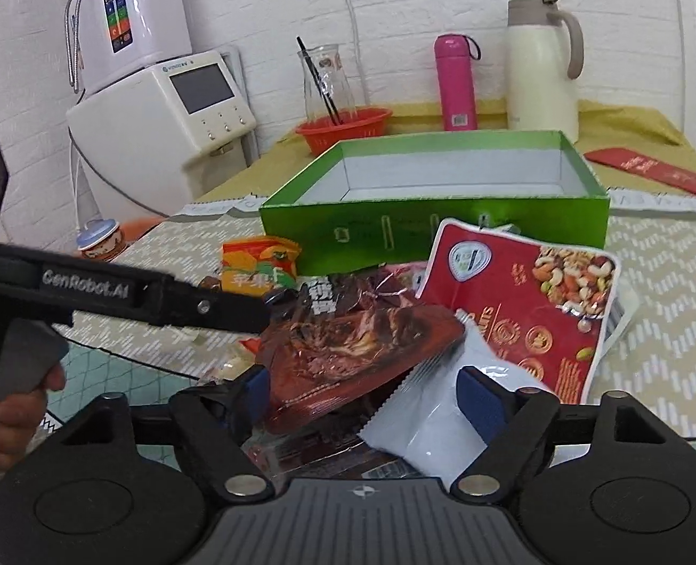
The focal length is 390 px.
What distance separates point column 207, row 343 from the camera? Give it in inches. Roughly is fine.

Its depth is about 12 inches.

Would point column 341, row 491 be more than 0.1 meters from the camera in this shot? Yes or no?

no

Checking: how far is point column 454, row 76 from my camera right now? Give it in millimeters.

Roughly 614 millimeters.

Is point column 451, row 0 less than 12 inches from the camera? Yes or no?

no

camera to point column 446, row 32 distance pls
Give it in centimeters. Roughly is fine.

That's 63 centimeters.

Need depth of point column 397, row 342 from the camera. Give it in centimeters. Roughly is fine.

About 19 centimeters from the camera.

